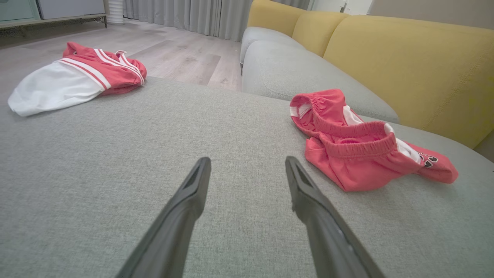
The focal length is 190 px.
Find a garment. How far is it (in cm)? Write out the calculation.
Position in the image: (359, 147)
Opposite edges: (342, 189), (384, 122)
Size in the image = √((384 - 342)² + (189 - 122)²) = 79 px
True size ≈ 8.9 cm
Depth = focal length × true size / size in the image = 190 × 8.9 / 79 = 21.4 cm
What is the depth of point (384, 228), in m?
0.20
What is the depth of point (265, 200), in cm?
19.3
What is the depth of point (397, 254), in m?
0.18
